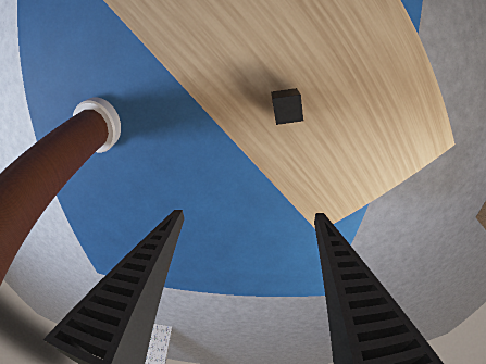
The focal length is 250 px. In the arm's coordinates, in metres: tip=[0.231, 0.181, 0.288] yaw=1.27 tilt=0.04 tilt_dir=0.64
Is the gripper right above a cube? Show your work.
Cube: at (287, 105)
Where the gripper would land: (254, 104)
Error right in the image ≈ 0.042 m
Error up in the image ≈ 0.009 m
Image right, in the arm's axes = (cos(yaw), sin(yaw)) = (cos(1.27), sin(1.27)) = (0.296, 0.955)
Image up, in the arm's axes = (-sin(yaw), cos(yaw)) = (-0.955, 0.296)
Move = error right × image right + error up × image up = 0.042 × (0.296, 0.955) + 0.009 × (-0.955, 0.296) = (0.004, 0.043) m
Goal = tip + move = (0.231, 0.181) + (0.004, 0.043) = (0.235, 0.224) m
Distance to move = √(0.004² + 0.043²) = 0.043 m
Lined up (within 0.02 m)? 0.043 ≥ 0.02, so no
